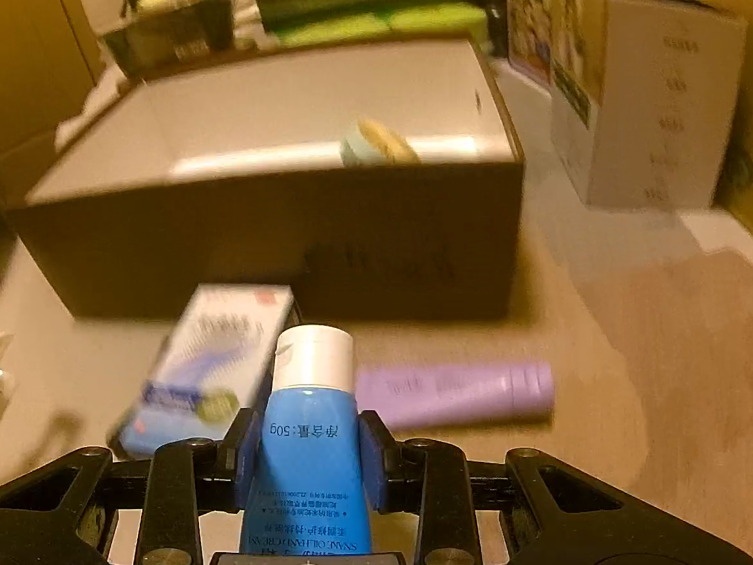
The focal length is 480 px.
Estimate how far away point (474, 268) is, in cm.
26.1
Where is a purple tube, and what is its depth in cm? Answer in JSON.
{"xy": [453, 393], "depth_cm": 23.9}
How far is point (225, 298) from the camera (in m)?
0.295
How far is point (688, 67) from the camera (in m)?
0.236
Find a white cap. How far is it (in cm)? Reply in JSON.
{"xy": [314, 355], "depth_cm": 14.3}
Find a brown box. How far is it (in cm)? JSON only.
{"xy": [123, 228], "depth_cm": 28.5}
